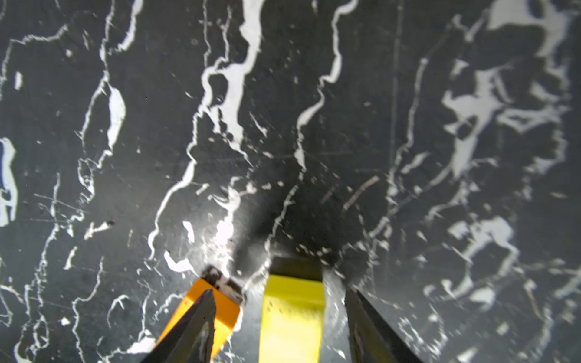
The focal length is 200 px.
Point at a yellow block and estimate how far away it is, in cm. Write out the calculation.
Position in the image: (293, 303)
Edges: (262, 318), (323, 323)
Size in the image = √((323 − 262)² + (323 − 318)²) = 61 px
Physical size ≈ 2.7 cm
Distance from the camera = focal length × physical size ÷ size in the image = 200 × 2.7 ÷ 61 = 8.9 cm
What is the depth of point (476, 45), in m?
0.078
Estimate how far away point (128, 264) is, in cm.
11.6
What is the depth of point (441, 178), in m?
0.088
